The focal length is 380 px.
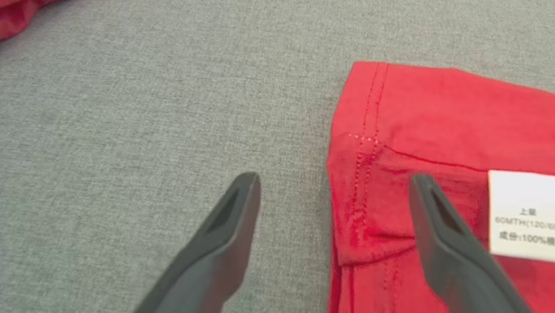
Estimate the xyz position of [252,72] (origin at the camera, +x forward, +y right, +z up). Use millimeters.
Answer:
(200, -13, 44)

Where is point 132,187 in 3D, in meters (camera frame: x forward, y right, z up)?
(0.159, -0.059, -0.013)

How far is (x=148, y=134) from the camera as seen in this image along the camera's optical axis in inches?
6.91

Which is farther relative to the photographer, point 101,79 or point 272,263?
point 101,79

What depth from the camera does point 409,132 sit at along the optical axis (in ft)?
0.505

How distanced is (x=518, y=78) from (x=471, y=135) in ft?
0.249

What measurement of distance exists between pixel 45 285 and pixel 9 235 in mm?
27

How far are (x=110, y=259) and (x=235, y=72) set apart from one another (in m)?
0.108

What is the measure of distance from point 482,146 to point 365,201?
5.8 cm

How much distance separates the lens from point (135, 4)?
0.243 meters

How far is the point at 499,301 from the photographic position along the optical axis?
6.5 centimetres

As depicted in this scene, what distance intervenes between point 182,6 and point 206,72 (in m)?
0.068

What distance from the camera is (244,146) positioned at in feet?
0.558

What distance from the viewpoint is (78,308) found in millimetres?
133

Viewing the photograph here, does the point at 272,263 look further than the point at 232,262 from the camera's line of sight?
Yes

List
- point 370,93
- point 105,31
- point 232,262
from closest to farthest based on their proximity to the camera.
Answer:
point 232,262
point 370,93
point 105,31

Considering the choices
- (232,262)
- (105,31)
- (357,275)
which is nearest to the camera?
(232,262)

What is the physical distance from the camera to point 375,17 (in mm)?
235

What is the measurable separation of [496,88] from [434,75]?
32 mm

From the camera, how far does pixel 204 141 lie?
0.565 ft

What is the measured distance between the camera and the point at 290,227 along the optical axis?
0.147 m

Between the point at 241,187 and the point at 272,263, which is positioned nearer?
the point at 241,187

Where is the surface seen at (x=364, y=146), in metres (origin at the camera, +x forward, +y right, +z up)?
(0.148, 0.035, 0.004)
